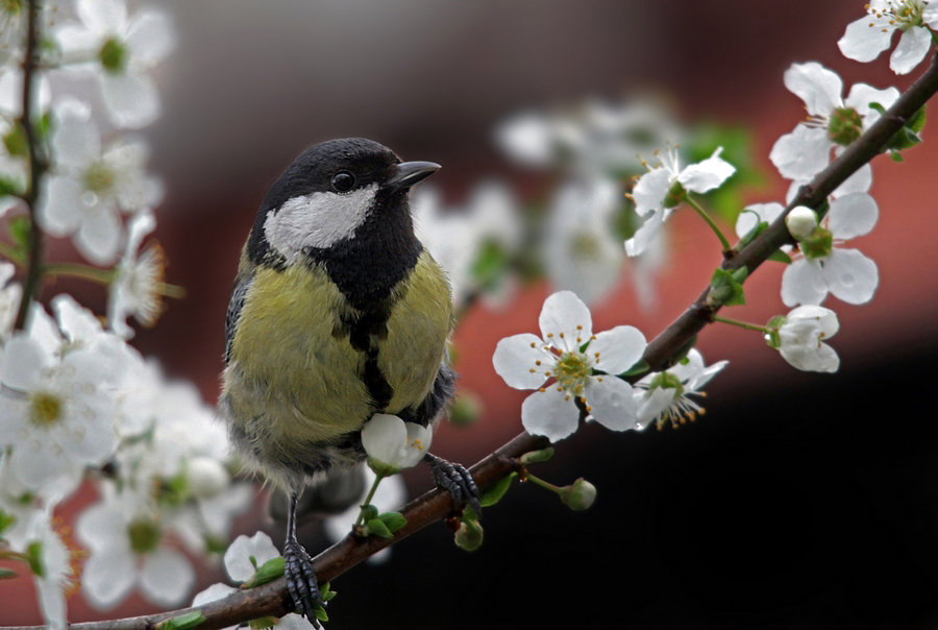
- the white blossom located at [95, 184] major axis length: 0.033 m
- width of the great tit bird located at [336, 325] in scene: 0.052 m
- the great tit bird located at [336, 325] depth from viewpoint: 0.319 m
- estimated depth of the white blossom located at [95, 184]: 0.282 m
